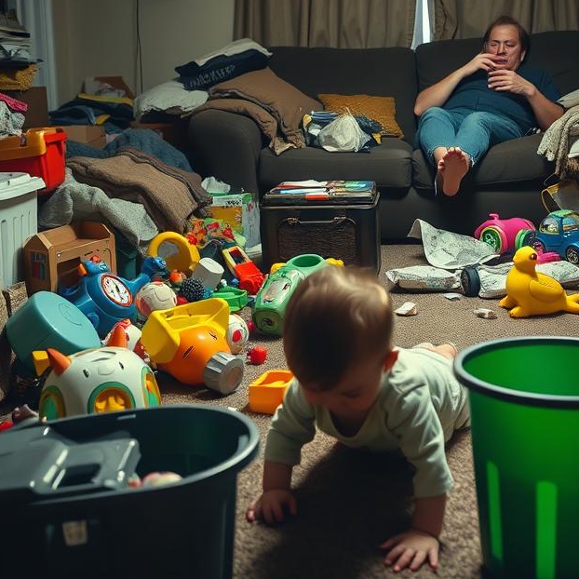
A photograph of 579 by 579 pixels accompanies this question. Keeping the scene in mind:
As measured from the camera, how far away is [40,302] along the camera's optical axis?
1727mm

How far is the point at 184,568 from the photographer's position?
2.92 ft

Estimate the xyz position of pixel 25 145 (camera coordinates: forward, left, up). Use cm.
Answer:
(235, 79, 43)

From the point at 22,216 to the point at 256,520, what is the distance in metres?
1.30

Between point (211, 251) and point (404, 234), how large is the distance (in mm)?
930

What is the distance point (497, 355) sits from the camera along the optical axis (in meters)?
1.08

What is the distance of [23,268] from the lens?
219 centimetres

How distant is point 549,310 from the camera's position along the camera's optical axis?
7.32ft

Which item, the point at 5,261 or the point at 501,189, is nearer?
the point at 5,261

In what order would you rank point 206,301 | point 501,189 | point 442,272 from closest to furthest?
point 206,301
point 442,272
point 501,189

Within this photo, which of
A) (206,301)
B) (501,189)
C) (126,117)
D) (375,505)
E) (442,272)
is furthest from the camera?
(126,117)

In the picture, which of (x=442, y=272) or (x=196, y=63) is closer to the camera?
(x=442, y=272)

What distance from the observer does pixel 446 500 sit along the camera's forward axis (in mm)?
1141

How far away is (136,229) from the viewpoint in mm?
2549

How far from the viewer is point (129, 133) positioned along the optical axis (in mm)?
3266

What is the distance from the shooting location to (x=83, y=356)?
1.46 meters

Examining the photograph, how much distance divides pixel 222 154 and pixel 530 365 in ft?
7.62

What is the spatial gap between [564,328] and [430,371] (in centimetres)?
98

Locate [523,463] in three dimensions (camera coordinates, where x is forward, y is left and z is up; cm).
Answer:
(93, -28, -21)

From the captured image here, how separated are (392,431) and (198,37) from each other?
150 inches

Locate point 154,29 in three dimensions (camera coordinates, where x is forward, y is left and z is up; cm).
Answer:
(454, 80, 154)

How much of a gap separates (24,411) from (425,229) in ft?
5.97

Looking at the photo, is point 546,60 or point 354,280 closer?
point 354,280
